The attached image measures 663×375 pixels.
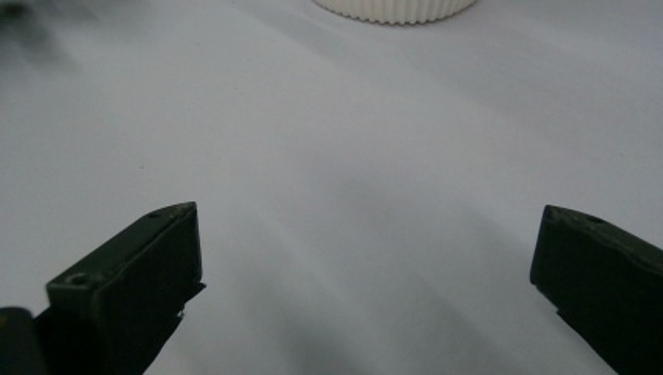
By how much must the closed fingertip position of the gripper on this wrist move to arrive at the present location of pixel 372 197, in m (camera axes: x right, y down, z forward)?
(0.010, -0.002, 0.041)

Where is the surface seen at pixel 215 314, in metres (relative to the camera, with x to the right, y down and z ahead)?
(-0.044, 0.048, 0.127)

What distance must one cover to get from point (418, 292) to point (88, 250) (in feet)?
0.464

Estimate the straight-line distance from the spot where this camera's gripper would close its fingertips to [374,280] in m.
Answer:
0.035

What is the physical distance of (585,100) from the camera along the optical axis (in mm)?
180

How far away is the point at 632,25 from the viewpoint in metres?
0.218

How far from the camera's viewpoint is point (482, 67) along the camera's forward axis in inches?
8.00

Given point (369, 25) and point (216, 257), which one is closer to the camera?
point (216, 257)

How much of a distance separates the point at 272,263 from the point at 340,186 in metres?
0.047

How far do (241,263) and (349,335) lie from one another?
2.04 inches

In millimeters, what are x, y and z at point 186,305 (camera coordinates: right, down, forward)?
(-55, 45, 130)

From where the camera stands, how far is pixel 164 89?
0.712 feet

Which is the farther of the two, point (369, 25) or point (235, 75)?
point (369, 25)

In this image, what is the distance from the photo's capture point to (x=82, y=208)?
16.4cm

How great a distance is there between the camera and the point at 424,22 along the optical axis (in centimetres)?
23.9

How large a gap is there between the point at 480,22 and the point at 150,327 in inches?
10.22

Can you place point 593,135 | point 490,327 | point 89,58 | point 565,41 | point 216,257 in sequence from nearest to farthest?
point 490,327 < point 216,257 < point 593,135 < point 565,41 < point 89,58

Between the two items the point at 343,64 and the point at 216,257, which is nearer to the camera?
the point at 216,257

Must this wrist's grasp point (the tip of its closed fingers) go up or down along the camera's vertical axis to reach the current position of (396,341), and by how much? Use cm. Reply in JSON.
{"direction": "down", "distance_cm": 4.7}

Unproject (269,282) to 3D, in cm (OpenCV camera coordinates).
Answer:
(-2.4, 3.7, 13.4)

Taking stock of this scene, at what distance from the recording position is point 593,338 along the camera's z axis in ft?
0.234

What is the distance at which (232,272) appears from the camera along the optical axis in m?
0.137

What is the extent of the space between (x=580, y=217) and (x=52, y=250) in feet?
0.646

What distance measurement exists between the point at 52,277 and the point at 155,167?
0.211 ft

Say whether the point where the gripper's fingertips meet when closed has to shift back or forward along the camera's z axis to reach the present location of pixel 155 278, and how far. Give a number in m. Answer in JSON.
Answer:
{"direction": "back", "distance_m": 0.043}

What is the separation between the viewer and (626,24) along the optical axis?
0.219 meters

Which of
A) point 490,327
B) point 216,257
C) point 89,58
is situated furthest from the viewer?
point 89,58
